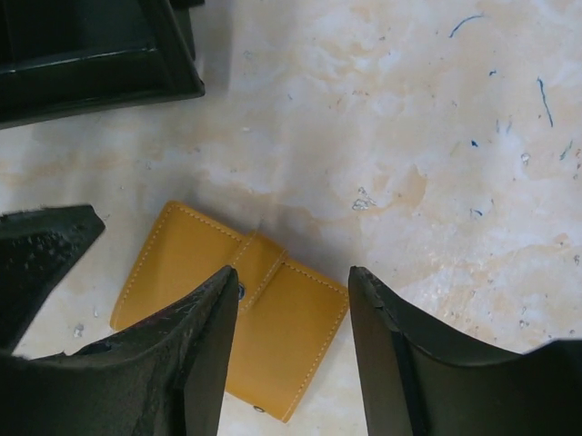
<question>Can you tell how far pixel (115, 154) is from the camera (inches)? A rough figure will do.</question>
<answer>Approximately 8 in.</answer>
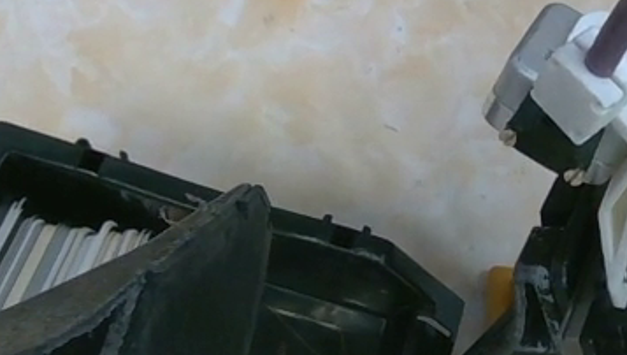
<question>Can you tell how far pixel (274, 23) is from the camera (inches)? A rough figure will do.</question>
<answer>Approximately 15 in.</answer>
